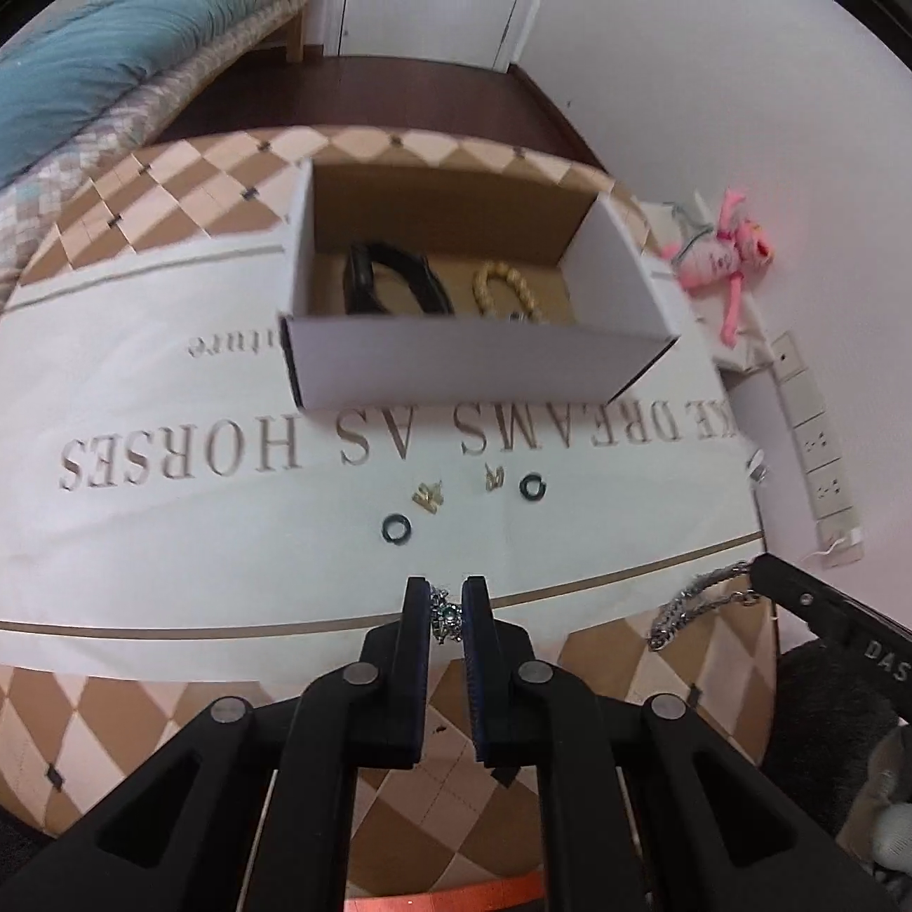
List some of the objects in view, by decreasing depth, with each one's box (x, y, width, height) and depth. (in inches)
pink plush toy: [662, 189, 112, 159], 23.1 in
white cardboard box: [281, 163, 399, 247], 9.0 in
silver chain bracelet: [648, 561, 112, 91], 8.2 in
black wristband: [343, 242, 111, 73], 8.0 in
gold earring: [412, 482, 31, 32], 8.0 in

